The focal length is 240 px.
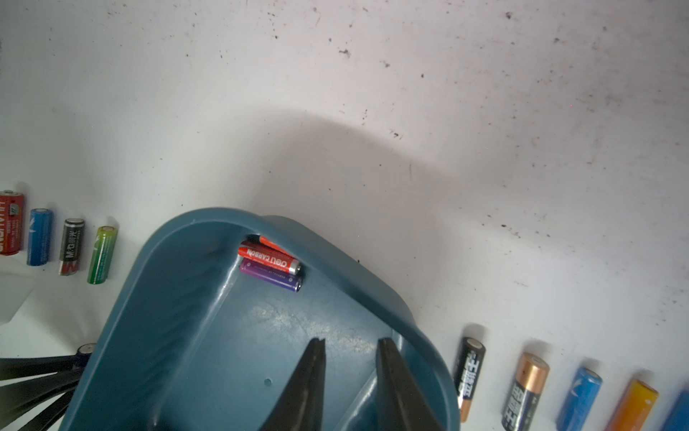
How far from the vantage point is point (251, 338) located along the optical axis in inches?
7.04

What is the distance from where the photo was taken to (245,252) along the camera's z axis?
16.3cm

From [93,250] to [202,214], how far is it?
0.497 feet

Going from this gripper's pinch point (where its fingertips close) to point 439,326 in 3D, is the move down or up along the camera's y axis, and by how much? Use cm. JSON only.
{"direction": "down", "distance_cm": 1.9}

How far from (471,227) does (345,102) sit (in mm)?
109

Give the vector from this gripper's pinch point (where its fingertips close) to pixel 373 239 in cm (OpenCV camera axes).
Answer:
(1.9, -3.5, 6.7)

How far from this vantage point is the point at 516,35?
0.140 meters

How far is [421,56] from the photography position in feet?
0.482

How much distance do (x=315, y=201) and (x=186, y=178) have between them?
9.5 centimetres

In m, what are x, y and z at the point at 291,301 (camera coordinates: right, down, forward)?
(-0.037, 0.058, 0.172)

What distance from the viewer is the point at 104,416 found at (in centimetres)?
15.3

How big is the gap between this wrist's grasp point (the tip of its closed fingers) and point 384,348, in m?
0.017

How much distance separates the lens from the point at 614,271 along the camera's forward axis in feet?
0.480

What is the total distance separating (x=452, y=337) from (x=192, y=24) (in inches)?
10.31

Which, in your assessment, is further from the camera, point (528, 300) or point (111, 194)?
point (111, 194)

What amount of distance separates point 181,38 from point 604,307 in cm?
31.7

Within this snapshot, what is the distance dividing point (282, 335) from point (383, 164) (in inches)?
5.25

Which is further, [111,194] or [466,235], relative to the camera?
[111,194]

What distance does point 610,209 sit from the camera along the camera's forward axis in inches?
5.64

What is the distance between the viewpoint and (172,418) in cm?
19.6

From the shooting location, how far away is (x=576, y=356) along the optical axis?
0.506 feet

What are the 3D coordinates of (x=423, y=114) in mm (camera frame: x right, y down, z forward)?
(49, -58, 150)

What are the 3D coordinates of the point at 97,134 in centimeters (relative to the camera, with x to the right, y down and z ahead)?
(-18.1, -5.5, 17.7)

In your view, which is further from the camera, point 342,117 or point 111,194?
point 111,194

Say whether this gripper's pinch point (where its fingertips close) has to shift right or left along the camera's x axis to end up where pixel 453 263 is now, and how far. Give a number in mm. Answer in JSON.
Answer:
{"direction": "right", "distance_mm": 70}
